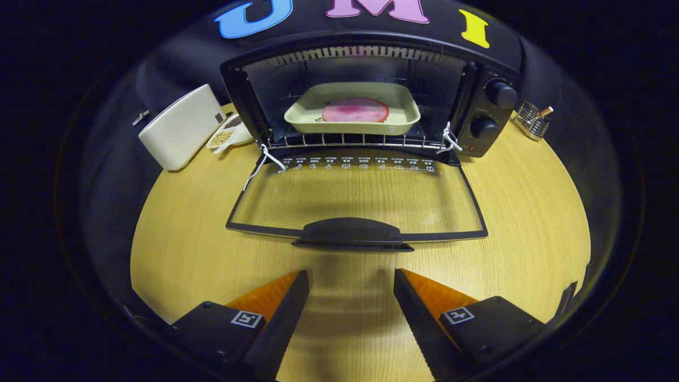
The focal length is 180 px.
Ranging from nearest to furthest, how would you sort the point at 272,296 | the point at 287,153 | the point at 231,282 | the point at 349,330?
the point at 272,296 < the point at 349,330 < the point at 231,282 < the point at 287,153

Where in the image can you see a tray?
(306, 113)

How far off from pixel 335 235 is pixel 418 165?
152 millimetres

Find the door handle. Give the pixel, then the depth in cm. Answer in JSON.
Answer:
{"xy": [351, 233], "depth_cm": 17.6}

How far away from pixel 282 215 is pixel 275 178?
0.068m

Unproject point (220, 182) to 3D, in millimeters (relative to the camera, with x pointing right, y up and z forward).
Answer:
(-197, 19, 259)

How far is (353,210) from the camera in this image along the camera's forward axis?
20.1 cm

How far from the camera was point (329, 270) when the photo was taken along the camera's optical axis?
165 millimetres

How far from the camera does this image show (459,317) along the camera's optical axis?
5.2 cm

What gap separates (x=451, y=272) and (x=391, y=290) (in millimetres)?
67

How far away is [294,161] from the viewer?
255 mm

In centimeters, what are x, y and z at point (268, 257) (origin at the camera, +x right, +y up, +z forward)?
(-7.9, -8.2, 17.8)

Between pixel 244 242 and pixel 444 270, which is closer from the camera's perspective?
pixel 444 270

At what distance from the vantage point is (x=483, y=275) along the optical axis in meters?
0.132

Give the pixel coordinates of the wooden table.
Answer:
(168, 256)

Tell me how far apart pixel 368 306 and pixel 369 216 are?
107 mm

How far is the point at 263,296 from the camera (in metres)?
0.095

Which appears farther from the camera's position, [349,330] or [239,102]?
[239,102]

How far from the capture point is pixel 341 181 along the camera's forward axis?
0.746ft

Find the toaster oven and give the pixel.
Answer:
(371, 98)

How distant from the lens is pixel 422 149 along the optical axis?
8.56 inches
